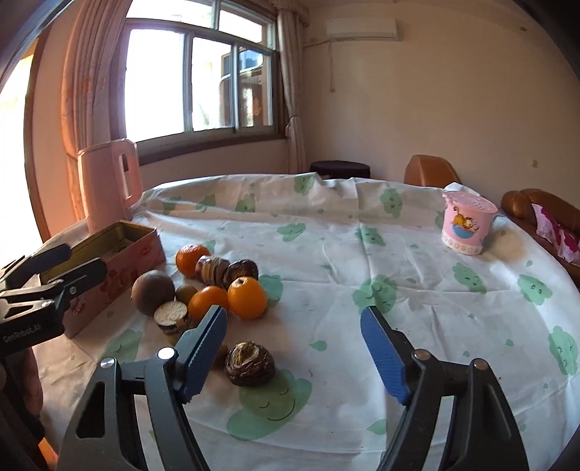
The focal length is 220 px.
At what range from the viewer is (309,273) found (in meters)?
0.259

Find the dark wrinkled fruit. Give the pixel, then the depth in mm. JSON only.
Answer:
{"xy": [249, 363], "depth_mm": 135}

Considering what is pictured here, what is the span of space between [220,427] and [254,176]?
17.99 inches

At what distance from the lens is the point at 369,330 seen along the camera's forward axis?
100 mm

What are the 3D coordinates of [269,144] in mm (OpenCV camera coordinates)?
(-231, -1059, 2046)

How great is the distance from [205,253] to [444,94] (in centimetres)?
260.5

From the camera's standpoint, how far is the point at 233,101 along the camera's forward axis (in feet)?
5.181

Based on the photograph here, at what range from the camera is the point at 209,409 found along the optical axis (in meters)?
0.118

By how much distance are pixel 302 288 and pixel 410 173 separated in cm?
161.9

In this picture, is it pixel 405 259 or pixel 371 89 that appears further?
pixel 371 89

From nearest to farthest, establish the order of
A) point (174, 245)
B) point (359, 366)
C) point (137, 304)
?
point (359, 366) < point (137, 304) < point (174, 245)

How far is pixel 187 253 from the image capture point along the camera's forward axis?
245 mm

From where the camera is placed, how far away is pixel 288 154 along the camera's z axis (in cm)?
232.0

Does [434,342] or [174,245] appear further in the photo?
[174,245]

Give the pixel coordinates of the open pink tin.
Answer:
(120, 246)

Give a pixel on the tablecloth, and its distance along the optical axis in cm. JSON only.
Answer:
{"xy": [416, 290], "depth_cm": 22.1}

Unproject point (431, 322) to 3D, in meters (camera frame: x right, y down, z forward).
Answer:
(0.136, 0.071, 0.179)

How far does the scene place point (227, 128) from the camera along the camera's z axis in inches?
64.05

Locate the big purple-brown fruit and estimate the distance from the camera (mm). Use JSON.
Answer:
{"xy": [152, 288], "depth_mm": 178}

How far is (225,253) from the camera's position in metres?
0.304

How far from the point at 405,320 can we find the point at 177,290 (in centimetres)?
22.7
